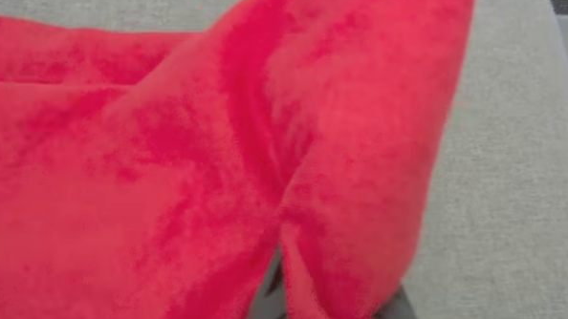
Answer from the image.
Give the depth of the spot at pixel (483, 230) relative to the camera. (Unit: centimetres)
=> 21.0 centimetres
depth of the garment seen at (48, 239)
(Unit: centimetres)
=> 15.3 centimetres
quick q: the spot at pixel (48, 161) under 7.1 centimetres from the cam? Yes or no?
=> no
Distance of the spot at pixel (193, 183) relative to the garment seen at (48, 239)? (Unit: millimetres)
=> 49 millimetres
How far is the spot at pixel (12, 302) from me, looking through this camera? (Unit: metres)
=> 0.145 metres
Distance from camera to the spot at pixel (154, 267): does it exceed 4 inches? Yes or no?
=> yes
